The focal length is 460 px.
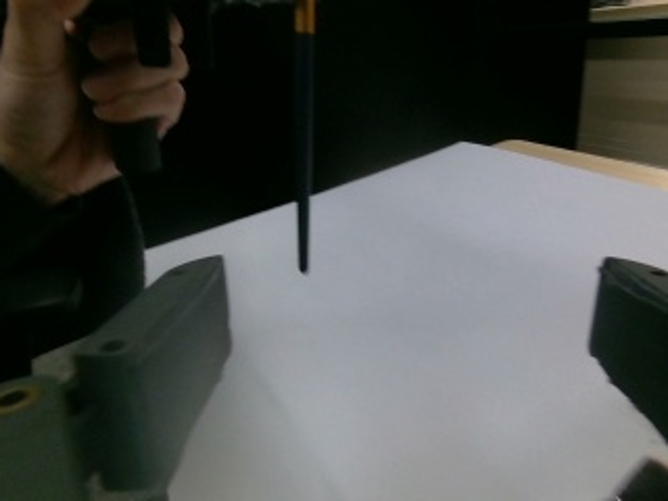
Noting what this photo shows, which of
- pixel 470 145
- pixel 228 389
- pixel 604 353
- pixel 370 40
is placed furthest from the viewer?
pixel 370 40

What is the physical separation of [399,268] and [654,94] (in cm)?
146.6

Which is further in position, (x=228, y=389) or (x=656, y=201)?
(x=656, y=201)

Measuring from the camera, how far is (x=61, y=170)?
25.5 cm

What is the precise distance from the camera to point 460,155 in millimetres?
642

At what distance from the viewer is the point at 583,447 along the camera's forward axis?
22.0cm

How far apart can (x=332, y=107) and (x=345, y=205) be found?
66.1cm

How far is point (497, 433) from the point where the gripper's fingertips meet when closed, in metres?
0.17

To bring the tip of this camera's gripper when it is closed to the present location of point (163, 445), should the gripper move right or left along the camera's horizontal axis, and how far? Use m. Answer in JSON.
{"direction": "left", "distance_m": 0.044}

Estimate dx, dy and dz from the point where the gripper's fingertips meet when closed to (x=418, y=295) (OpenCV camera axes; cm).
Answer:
(5.2, 3.0, 25.5)

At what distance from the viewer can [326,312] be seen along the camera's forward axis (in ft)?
1.22

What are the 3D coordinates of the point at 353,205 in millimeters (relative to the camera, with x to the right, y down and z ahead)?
(26, -55, 557)

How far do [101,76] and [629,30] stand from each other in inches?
50.35

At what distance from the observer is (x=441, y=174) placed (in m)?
0.59

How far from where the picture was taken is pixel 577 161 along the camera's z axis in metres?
0.59

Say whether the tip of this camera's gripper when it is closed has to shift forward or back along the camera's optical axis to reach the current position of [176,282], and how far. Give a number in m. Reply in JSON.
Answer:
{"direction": "back", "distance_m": 0.024}

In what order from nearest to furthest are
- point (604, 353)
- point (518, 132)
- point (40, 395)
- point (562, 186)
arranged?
point (40, 395), point (604, 353), point (562, 186), point (518, 132)

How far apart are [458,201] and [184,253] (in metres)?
0.32

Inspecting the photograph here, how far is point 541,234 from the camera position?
1.338ft

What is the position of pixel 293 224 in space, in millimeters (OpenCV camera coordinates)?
(-47, -31, 542)

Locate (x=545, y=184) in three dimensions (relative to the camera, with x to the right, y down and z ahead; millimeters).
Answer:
(241, -75, 497)

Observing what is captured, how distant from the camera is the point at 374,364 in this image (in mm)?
306

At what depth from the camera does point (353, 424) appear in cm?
26.6

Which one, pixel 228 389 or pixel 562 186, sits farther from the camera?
pixel 562 186

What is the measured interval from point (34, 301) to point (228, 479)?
239 millimetres

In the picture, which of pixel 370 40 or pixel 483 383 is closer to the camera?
pixel 483 383

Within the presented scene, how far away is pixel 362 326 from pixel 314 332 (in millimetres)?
37
